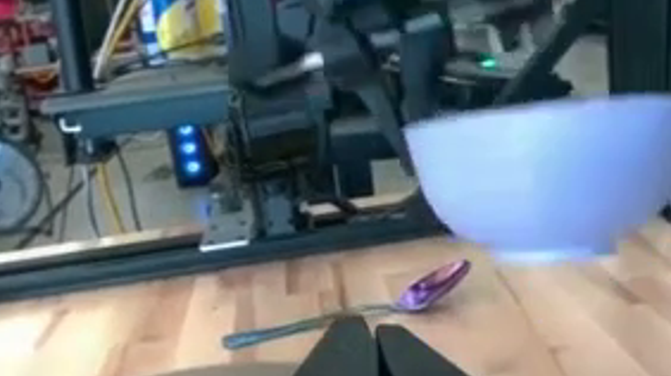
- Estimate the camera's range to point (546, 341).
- 441mm
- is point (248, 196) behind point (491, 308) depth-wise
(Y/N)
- Y
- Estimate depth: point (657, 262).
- 517mm
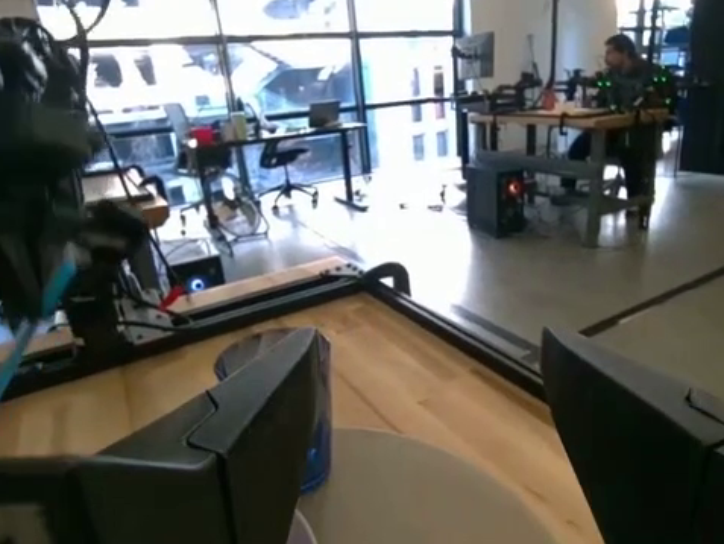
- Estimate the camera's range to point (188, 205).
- 4154mm
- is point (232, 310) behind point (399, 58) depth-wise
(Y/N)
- N
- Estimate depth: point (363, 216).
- 4430mm
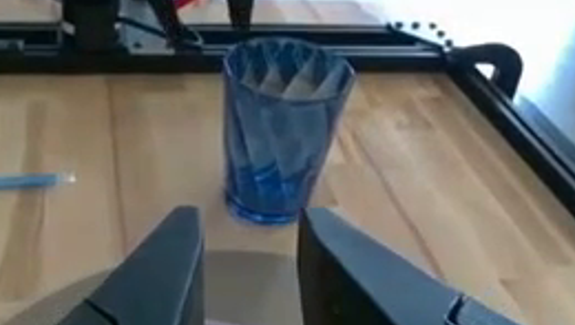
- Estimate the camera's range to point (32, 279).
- 445mm
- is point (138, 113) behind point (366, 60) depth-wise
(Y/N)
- N
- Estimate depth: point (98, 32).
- 651mm
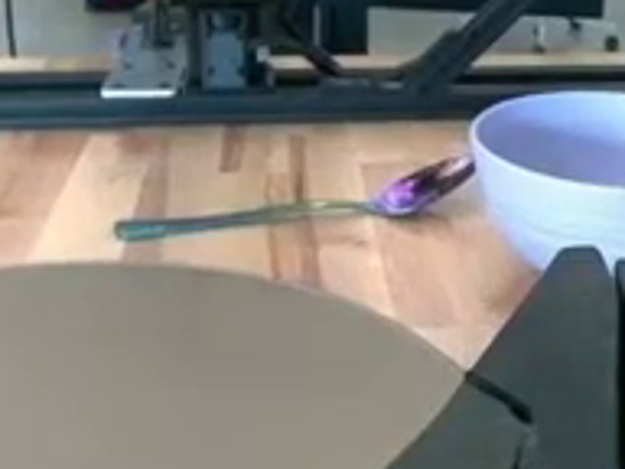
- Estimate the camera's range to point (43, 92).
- 708mm
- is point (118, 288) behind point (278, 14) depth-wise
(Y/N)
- N
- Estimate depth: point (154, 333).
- 450mm
